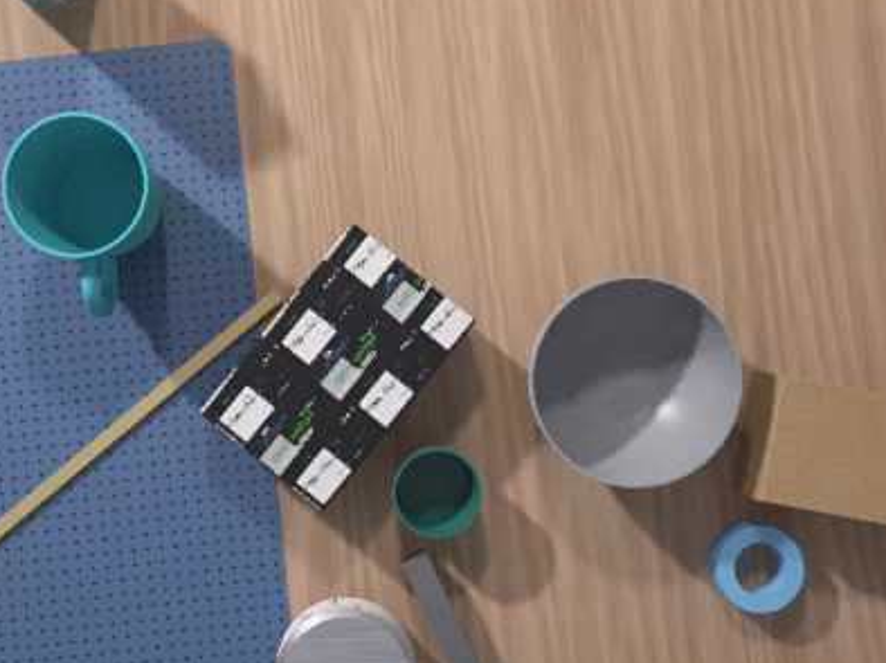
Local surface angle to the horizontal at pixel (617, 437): 40 degrees
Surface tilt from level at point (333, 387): 0 degrees
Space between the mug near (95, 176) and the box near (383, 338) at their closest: 7.7 centimeters
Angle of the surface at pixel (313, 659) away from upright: 90 degrees
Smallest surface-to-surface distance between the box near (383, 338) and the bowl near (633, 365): 3.6 centimeters
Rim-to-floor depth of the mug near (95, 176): 8.6 centimeters
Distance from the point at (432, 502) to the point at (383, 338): 11.7 centimeters
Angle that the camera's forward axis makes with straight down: 5 degrees
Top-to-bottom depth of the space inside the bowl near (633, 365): 5.6 centimeters
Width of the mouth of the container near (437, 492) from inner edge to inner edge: 4.9 centimeters
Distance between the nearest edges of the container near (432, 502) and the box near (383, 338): 2.0 centimeters
